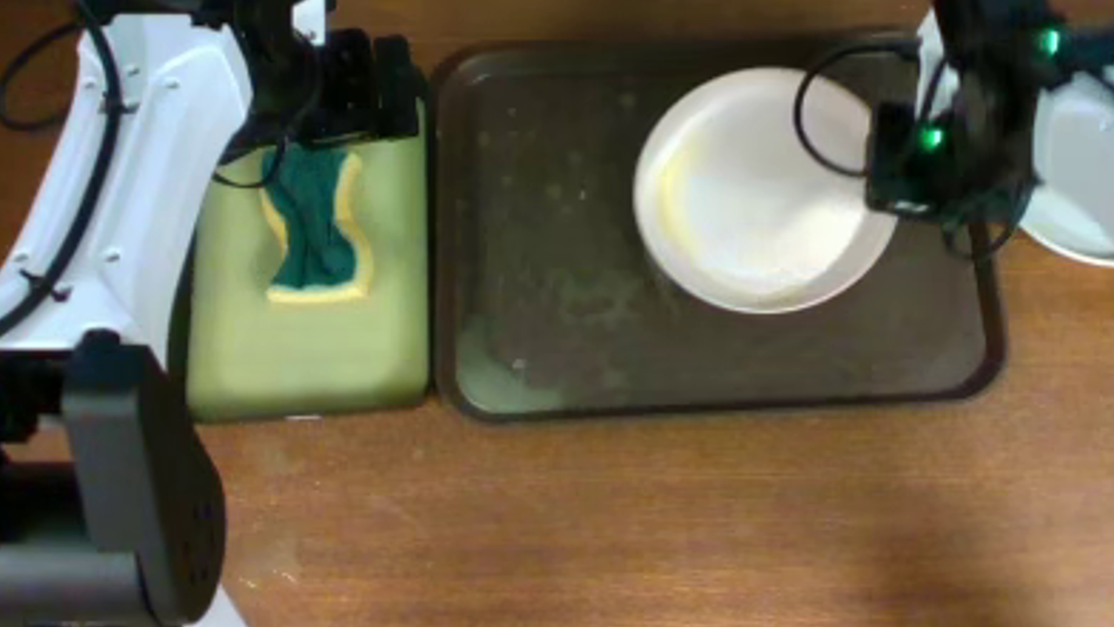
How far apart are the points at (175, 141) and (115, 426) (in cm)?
13.5
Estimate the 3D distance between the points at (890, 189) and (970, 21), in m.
0.123
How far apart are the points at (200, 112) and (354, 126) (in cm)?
21.0
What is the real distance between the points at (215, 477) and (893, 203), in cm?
44.4
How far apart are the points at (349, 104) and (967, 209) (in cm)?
38.3
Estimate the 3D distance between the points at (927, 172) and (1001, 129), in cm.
14.2
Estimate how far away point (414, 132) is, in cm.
78.9
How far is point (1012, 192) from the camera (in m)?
0.819
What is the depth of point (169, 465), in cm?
47.0
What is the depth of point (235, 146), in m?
0.766
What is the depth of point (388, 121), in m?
0.787
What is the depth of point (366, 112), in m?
0.768
